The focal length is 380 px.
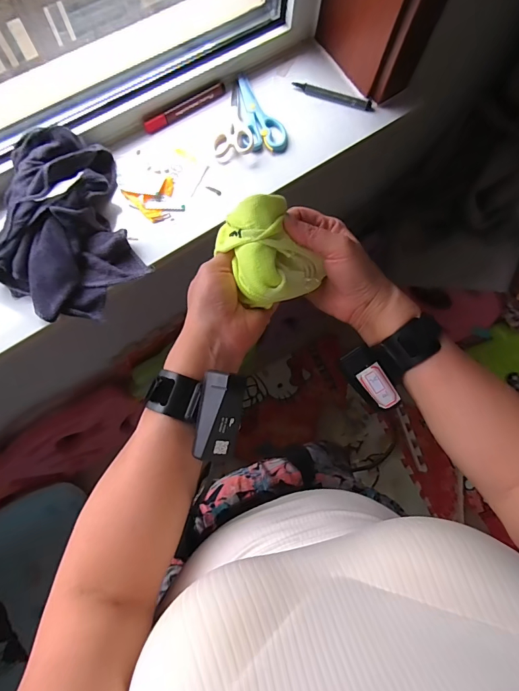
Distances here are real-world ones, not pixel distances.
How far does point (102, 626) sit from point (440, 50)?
978mm

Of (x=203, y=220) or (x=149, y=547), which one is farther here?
(x=203, y=220)

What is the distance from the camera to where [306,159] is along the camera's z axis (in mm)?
522

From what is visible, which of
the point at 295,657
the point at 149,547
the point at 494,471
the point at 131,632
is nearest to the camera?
the point at 295,657

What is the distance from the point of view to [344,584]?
0.675 ft

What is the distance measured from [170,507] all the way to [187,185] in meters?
0.398

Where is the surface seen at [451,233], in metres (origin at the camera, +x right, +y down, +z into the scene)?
(0.455, -0.266, 0.892)

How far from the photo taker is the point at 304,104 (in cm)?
53.7

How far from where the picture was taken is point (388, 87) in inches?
20.44

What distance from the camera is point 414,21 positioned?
0.436 m

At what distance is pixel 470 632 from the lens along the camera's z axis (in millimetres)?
174

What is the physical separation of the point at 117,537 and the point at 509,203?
38.05 inches

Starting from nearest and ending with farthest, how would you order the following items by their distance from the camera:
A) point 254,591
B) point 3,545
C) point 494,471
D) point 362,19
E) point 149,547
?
1. point 254,591
2. point 149,547
3. point 494,471
4. point 362,19
5. point 3,545

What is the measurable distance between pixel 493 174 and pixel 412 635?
0.897 meters

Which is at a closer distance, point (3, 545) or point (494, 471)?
point (494, 471)

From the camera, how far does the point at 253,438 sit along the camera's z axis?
135.9 centimetres

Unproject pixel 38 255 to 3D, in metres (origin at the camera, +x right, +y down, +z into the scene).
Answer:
(-0.255, -0.104, 0.434)

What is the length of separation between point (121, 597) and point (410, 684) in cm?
20.1

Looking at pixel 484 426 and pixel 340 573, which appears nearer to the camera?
pixel 340 573

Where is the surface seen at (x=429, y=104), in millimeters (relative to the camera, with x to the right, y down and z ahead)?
(353, -503, 784)

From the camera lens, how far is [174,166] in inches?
19.88

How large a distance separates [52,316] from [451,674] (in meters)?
0.458

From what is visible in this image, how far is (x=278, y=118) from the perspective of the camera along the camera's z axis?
20.79 inches
